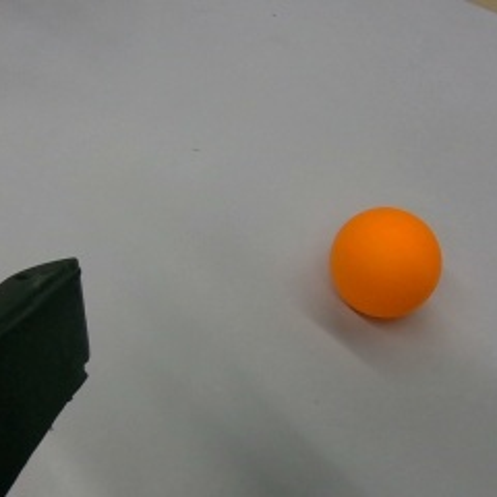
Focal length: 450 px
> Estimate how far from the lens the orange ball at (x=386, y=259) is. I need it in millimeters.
151 mm
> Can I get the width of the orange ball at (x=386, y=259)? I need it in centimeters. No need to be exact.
4 cm
